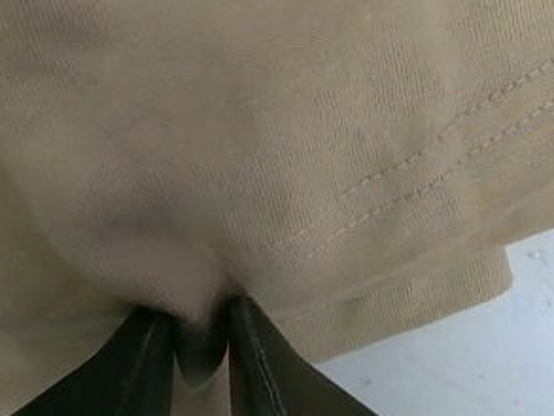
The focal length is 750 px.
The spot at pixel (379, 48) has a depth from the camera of 0.132 m.
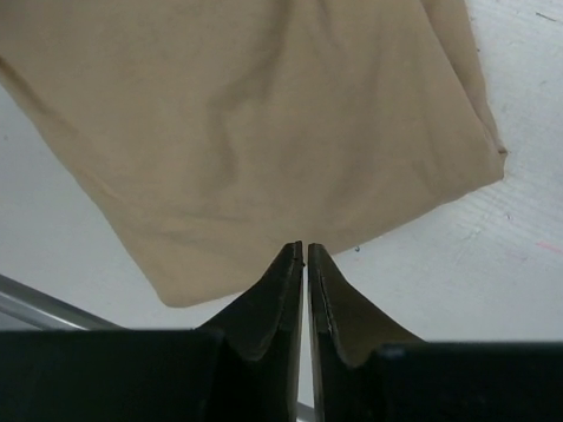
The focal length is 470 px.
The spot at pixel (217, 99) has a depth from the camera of 0.207 m.
